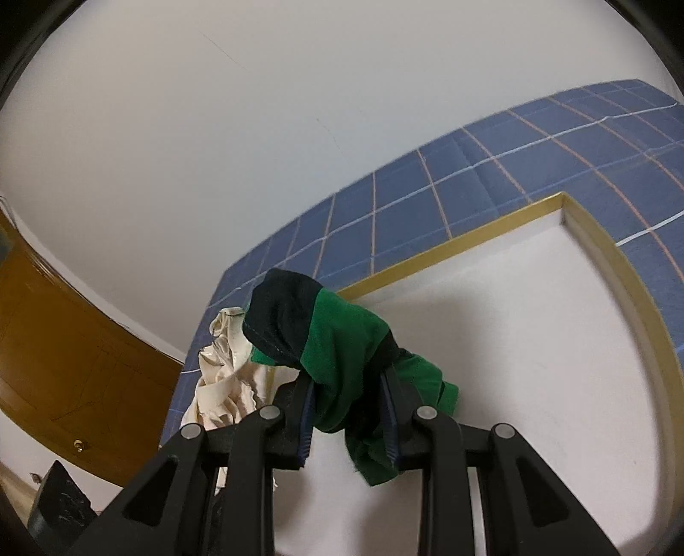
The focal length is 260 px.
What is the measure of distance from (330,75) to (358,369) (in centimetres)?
39.8

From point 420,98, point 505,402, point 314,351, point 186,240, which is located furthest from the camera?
point 186,240

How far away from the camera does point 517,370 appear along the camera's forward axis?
0.136 m

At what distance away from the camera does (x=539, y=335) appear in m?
0.137

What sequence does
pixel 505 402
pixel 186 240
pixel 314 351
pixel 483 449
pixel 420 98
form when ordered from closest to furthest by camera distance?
pixel 483 449 → pixel 314 351 → pixel 505 402 → pixel 420 98 → pixel 186 240

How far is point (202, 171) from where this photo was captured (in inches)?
17.24

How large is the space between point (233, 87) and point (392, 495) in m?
0.545

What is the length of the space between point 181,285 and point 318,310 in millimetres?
881

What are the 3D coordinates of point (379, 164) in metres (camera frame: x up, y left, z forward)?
(0.223, -0.061, 0.413)

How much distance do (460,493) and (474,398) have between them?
11.9 centimetres

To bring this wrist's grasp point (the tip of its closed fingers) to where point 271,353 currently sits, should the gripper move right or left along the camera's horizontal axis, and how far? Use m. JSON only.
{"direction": "left", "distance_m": 0.031}

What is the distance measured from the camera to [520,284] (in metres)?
0.163

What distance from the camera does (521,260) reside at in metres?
0.171

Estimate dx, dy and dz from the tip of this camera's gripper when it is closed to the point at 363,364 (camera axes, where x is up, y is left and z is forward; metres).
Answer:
(0.008, -0.007, -0.025)

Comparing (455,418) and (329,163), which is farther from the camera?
(329,163)

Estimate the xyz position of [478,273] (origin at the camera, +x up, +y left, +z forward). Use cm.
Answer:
(1.7, -10.8, 19.2)

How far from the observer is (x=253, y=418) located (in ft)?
0.238

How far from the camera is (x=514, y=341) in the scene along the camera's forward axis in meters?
0.147

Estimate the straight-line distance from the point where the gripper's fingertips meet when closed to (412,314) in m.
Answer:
0.104

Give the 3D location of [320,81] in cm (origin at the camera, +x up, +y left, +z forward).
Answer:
(31.7, 3.6, 29.6)

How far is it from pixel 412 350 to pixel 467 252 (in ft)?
0.310

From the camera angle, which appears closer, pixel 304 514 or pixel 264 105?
pixel 304 514

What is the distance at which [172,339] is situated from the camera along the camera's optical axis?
4.080 ft

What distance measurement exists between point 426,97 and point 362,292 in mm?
311

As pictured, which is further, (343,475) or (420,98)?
(420,98)

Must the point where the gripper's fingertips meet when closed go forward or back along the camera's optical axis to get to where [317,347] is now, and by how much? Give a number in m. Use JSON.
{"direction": "back", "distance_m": 0.032}

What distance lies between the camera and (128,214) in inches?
21.20
